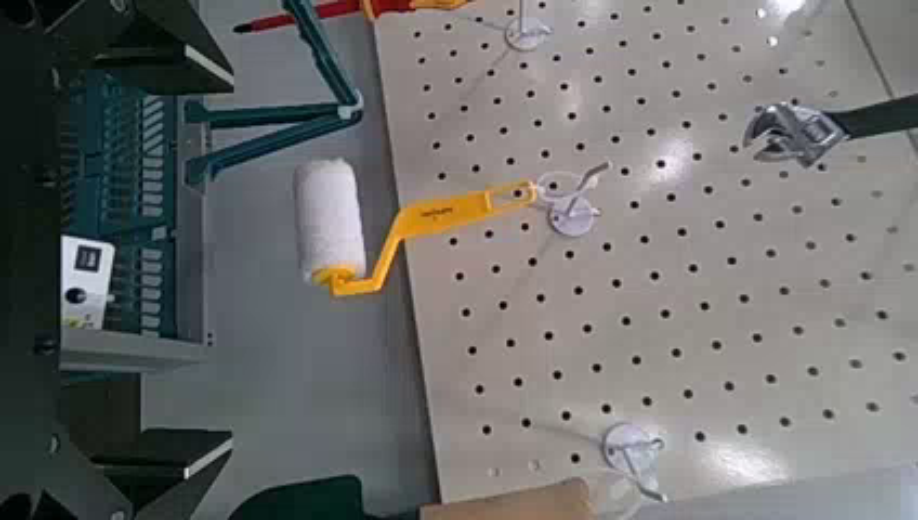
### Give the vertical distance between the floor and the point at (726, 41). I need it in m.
It's 0.027 m up.

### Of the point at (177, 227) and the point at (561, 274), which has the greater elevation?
It's the point at (177, 227).

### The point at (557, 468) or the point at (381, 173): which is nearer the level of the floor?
The point at (381, 173) is lower.

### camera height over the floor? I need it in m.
It's 0.384 m up.

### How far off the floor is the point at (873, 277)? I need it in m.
It's 0.025 m up.

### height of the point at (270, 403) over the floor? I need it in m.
It's 0.000 m up.

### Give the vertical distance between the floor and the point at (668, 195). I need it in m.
Its height is 0.026 m.

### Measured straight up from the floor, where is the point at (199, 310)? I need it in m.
Its height is 0.130 m.

